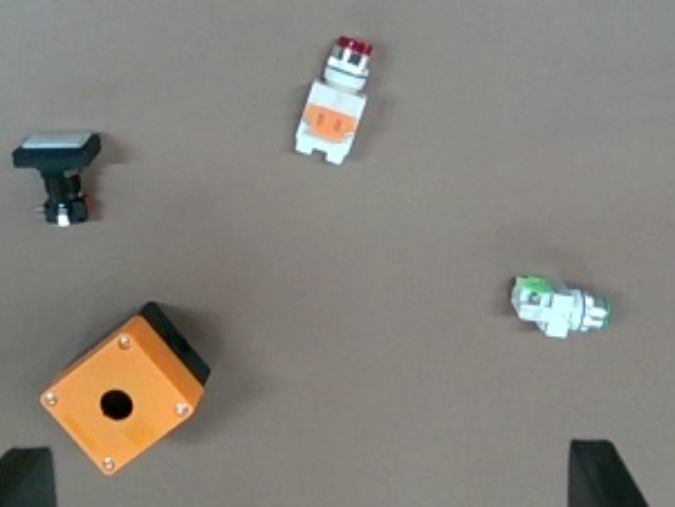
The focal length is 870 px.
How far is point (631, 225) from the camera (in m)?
0.61
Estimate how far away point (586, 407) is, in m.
0.63
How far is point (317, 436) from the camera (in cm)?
63.7
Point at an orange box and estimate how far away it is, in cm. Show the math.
Location: (133, 389)
Edge pixels: (73, 438), (187, 344)
Span in pixels = √((187 − 73)² + (438 − 344)²) = 148 px
True span ≈ 9.4 cm
Distance from the camera = focal length × true span / span in pixels = 870 × 9.4 / 148 = 55.3 cm
